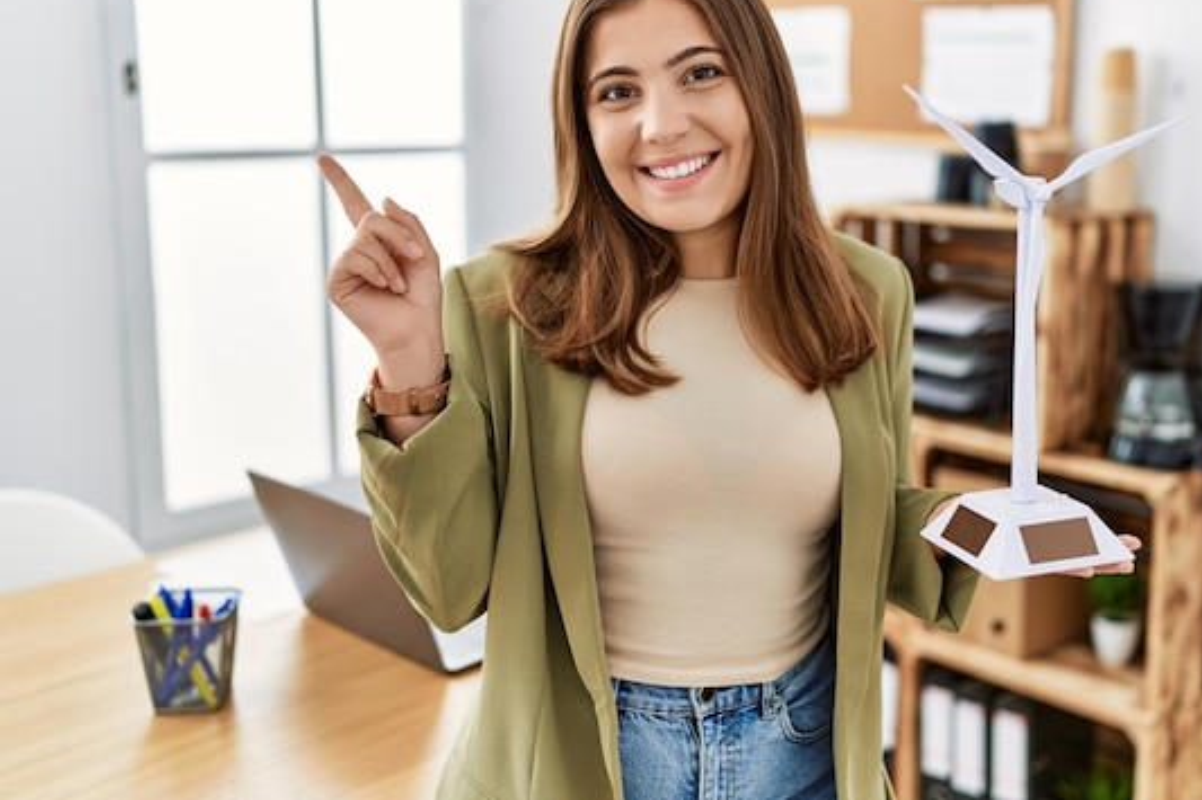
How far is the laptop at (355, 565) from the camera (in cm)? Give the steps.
Edge pixels: (248, 470), (472, 669)
True size ≈ 36.5 cm
Apparent size = √((472 − 248)² + (669 − 470)²) = 300 px
Focal length ≈ 1310 px
Distance from the camera = focal length × true size / apparent size = 1310 × 36.5 / 300 = 159.4 cm
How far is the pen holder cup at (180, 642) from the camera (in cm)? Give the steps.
Edge pixels: (186, 587), (186, 713)
True size ≈ 14.0 cm
Apparent size = 713 − 587 = 126 px
Distance from the camera = focal length × true size / apparent size = 1310 × 14.0 / 126 = 145.6 cm
